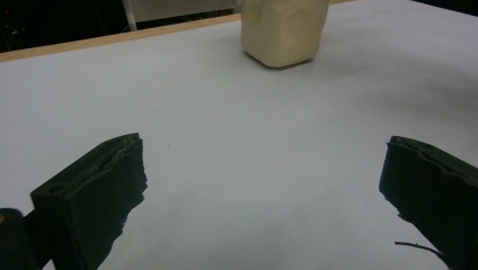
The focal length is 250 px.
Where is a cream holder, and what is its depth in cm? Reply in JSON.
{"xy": [285, 30], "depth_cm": 26.5}
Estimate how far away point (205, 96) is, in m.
0.258
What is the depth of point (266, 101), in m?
0.252
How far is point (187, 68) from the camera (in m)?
0.304
